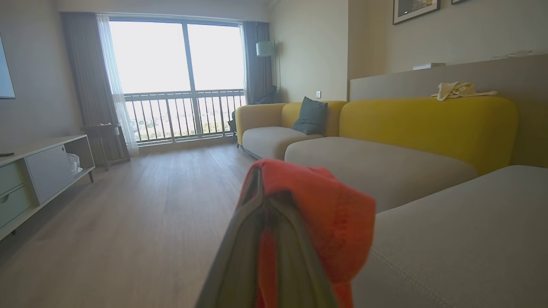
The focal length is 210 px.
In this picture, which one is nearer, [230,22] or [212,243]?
[212,243]

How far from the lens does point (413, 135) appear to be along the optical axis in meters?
1.316

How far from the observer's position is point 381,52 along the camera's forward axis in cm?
201.3

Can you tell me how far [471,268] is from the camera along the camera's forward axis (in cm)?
38.0

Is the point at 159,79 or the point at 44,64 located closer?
the point at 44,64

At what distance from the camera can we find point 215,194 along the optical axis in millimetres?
1629

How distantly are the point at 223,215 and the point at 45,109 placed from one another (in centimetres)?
214.4

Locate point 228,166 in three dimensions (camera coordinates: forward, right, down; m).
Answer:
(2.322, -0.489, 0.205)

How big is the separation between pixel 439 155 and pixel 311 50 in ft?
6.483

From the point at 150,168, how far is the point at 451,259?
105.83 inches

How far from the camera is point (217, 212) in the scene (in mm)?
1381

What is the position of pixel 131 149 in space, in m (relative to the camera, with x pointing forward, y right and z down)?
(2.939, -2.017, 0.031)

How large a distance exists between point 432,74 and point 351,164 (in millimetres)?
949

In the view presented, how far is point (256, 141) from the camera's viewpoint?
2314mm

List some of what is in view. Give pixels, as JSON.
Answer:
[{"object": "low cabinet", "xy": [38, 171]}, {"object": "garment", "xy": [325, 205]}]

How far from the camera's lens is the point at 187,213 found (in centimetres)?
138.3

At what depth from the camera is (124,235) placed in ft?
3.855
